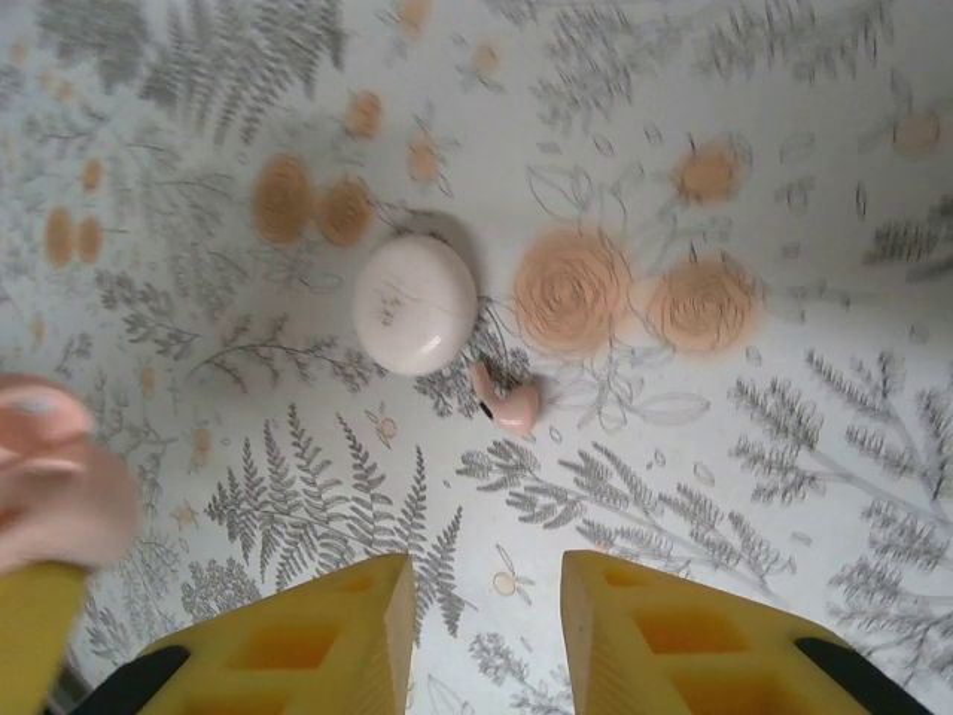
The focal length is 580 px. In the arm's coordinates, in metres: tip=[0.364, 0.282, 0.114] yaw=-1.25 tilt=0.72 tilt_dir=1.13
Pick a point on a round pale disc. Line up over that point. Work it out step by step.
Round pale disc: pixel (416, 304)
Where the gripper would land: (657, 480)
Error right in the image ≈ -0.073 m
Error up in the image ≈ 0.058 m
Image right, in the arm's axes = (cos(yaw), sin(yaw)) = (cos(-1.25), sin(-1.25)) = (0.315, -0.949)
Image up, in the arm's axes = (-sin(yaw), cos(yaw)) = (0.949, 0.315)
Move = error right · image right + error up · image up = -0.073 · (0.315, -0.949) + 0.058 · (0.949, 0.315) = (0.032, 0.088) m
New position = tip + move = (0.364, 0.282) + (0.032, 0.088) = (0.396, 0.370) m
Length of the move = √(0.032² + 0.088²) = 0.094 m
Lined up before the move (within 0.02 m)? 0.094 ≥ 0.02, so no
